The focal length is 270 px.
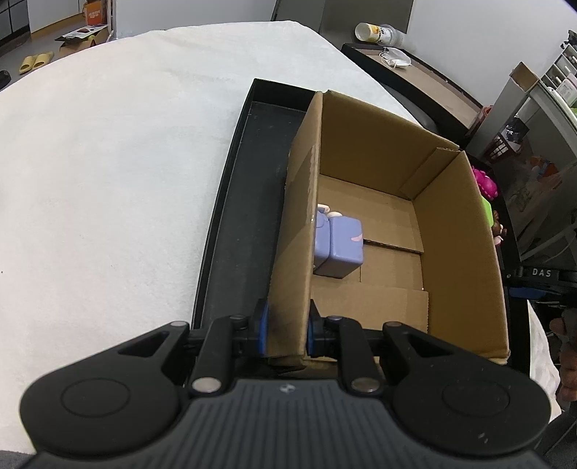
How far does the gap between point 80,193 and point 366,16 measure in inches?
34.22

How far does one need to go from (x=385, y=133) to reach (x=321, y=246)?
12.1 cm

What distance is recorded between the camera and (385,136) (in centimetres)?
22.1

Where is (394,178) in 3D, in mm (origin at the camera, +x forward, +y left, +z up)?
(263, -110, 58)

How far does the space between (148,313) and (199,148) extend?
171 millimetres

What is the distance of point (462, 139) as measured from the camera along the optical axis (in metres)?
0.46

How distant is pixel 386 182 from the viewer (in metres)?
0.27

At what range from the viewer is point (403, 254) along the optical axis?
251mm

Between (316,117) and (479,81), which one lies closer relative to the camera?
(316,117)

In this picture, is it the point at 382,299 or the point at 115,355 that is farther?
the point at 382,299

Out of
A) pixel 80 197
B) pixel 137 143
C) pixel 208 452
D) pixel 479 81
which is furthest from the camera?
pixel 479 81

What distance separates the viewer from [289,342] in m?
0.11

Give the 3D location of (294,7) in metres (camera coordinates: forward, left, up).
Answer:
(1.051, -0.034, 1.193)

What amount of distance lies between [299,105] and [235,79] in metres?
0.11

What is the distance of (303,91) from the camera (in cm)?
30.1

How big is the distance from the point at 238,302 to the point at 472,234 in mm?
196

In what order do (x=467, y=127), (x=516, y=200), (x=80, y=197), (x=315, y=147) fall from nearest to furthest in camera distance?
1. (x=315, y=147)
2. (x=80, y=197)
3. (x=467, y=127)
4. (x=516, y=200)

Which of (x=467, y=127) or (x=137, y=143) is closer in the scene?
(x=137, y=143)

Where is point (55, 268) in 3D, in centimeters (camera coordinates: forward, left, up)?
(16.6, 19.8, -2.7)

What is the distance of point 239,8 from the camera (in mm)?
1106

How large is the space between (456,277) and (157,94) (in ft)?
1.28

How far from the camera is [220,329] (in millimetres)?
88

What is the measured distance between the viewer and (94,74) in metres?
0.29
